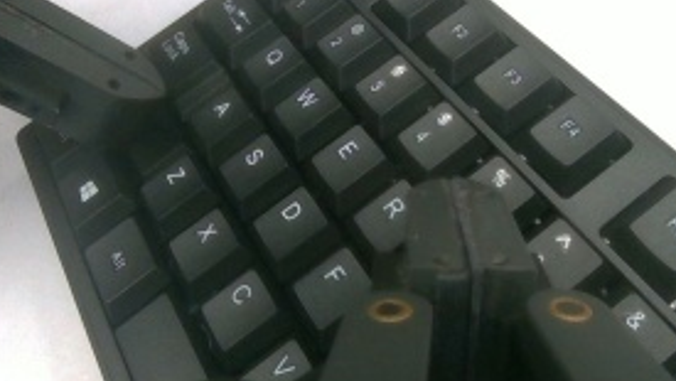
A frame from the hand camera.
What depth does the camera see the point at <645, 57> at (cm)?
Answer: The camera is 13.5cm from the point at <645, 57>.
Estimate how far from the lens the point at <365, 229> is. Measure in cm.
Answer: About 11.5cm.
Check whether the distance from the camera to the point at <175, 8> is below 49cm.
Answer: yes
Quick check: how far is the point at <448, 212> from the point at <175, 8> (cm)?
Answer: Just about 14.9cm.
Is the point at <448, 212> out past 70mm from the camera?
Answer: yes
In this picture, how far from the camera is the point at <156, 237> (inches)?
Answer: Somewhere near 5.4in.
